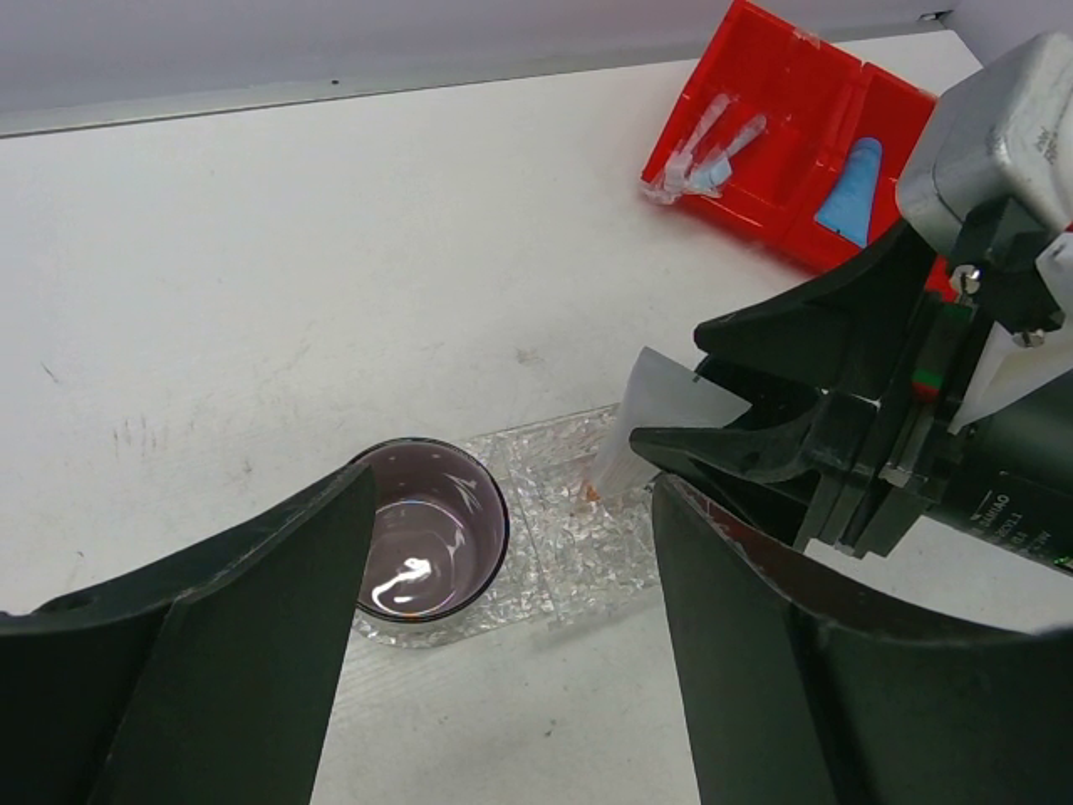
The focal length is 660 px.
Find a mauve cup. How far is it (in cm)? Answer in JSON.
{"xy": [441, 532], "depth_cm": 38.8}
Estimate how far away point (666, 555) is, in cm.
13.3
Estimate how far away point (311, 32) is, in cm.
51.2
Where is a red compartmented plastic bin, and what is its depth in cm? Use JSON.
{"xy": [822, 99], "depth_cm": 56.0}
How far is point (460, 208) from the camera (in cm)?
49.9
